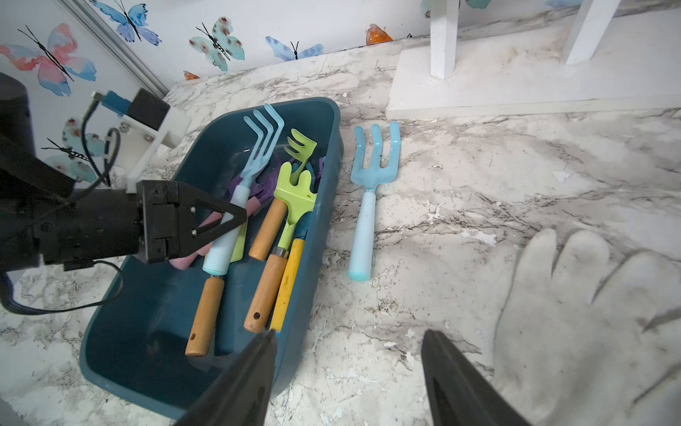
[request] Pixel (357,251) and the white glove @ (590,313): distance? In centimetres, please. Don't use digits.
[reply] twenty centimetres
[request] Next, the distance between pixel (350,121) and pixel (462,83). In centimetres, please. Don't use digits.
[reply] seventeen centimetres
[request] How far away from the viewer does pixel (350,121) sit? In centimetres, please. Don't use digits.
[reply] forty centimetres
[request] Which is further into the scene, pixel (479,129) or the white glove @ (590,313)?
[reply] pixel (479,129)
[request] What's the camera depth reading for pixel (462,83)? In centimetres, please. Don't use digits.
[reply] thirty-five centimetres
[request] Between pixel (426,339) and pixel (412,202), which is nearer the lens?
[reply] pixel (426,339)
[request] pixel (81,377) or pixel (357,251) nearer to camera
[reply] pixel (357,251)
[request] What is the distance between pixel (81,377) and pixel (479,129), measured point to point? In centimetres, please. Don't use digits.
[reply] sixty-one centimetres
